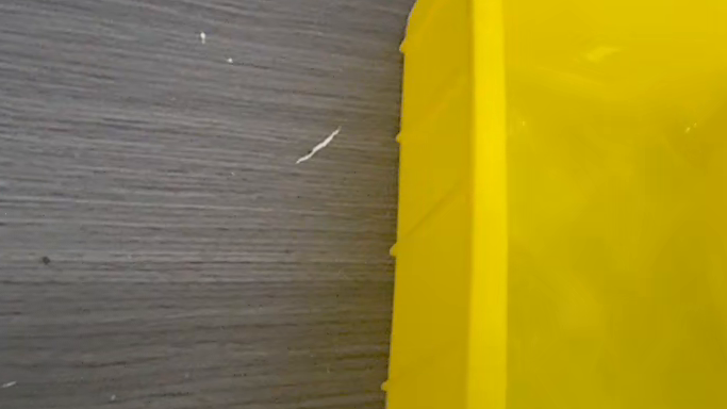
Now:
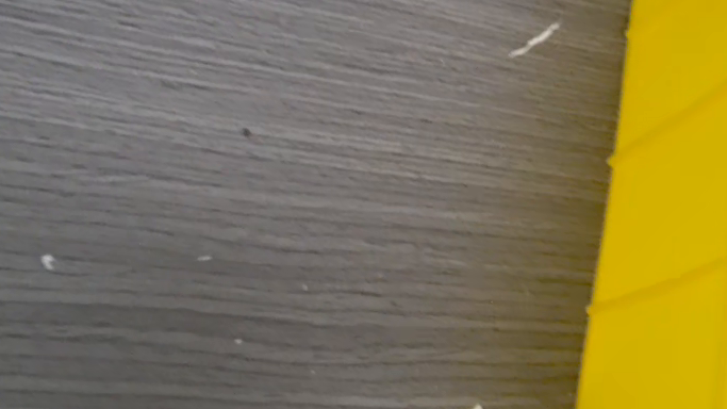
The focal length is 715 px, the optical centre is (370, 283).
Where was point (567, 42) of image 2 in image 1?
[348, 144]
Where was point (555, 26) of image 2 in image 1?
[335, 132]
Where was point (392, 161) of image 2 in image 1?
[190, 270]
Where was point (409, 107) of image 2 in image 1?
[203, 218]
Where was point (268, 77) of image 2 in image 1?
[64, 207]
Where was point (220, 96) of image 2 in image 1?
[17, 230]
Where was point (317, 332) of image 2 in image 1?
out of view
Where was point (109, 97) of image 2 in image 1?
out of view
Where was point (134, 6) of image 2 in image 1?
out of view
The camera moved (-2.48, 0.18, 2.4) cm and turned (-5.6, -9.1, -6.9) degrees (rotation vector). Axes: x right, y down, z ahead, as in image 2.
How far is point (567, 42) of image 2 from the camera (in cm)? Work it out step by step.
Same point in image 1: (348, 144)
Lens distortion: small, but non-square pixels can throw off triangulation
Depth by eye ≈ 23.6 cm
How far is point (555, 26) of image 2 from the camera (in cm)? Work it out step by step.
Same point in image 1: (335, 132)
Lens distortion: small, but non-square pixels can throw off triangulation
Depth by eye ≈ 23.6 cm
